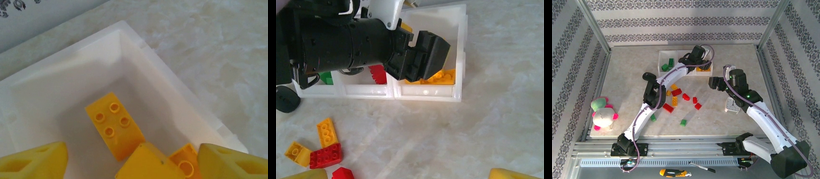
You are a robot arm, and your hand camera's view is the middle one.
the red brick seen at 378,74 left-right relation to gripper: left
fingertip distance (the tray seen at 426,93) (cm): 24.4
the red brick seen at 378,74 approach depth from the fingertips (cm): 30.9
